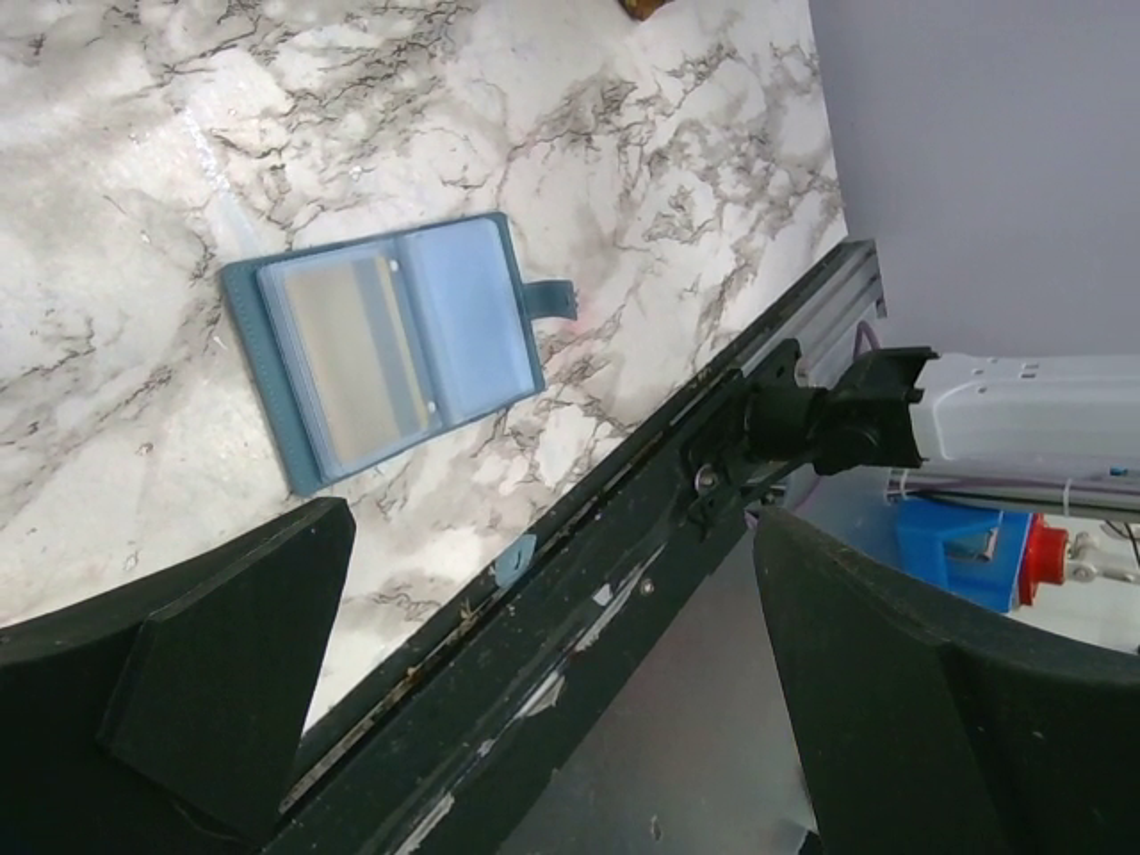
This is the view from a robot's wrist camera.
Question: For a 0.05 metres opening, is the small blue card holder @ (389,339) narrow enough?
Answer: nope

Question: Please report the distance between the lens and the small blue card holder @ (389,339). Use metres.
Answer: 0.330 metres

